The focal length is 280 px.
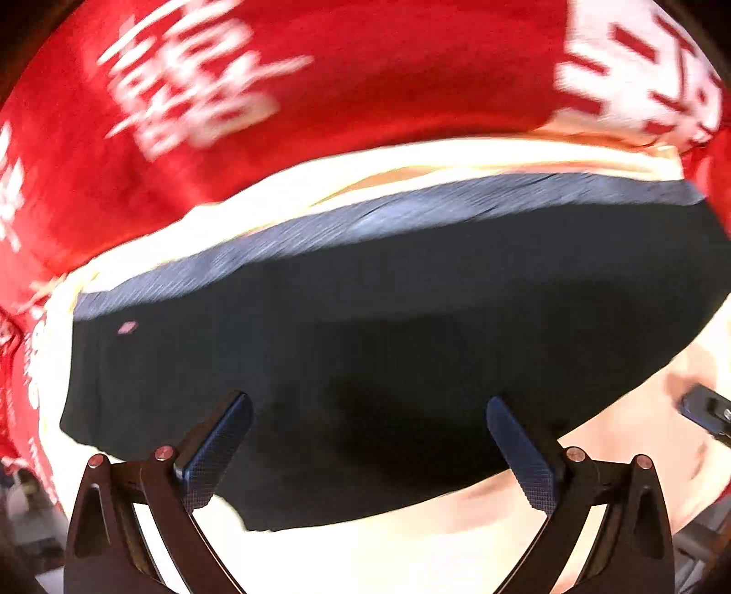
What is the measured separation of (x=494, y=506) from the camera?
11.1cm

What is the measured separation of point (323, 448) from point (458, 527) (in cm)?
8.7

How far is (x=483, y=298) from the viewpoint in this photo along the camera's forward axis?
0.14m

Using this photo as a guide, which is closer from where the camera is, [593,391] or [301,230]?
[593,391]

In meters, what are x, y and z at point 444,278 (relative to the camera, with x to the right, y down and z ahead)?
(0.040, -0.016, 0.143)

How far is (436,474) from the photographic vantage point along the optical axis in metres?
0.12

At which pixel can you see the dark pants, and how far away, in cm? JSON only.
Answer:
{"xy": [366, 329], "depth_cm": 14.6}

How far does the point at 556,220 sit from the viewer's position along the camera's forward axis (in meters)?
0.14

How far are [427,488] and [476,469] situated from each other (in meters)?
0.03

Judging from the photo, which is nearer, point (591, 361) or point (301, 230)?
point (591, 361)

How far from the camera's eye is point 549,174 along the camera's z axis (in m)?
0.15

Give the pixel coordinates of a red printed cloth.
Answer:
(366, 69)

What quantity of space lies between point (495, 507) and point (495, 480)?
0.059ft

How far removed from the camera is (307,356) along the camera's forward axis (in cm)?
14.7

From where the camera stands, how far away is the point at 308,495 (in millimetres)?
127

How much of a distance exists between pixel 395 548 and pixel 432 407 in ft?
0.28

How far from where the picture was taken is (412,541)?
0.371ft

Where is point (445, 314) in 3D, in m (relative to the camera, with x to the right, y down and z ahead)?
(0.040, 0.002, 0.140)
